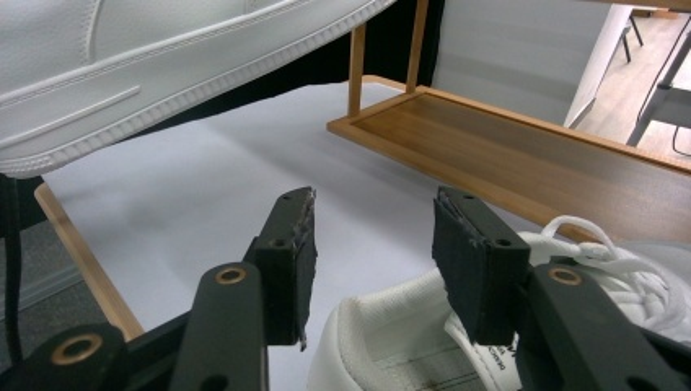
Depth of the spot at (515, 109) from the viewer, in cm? 182.0 centimetres.
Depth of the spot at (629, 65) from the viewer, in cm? 290.7 centimetres.
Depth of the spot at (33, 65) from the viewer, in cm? 16.5 centimetres.
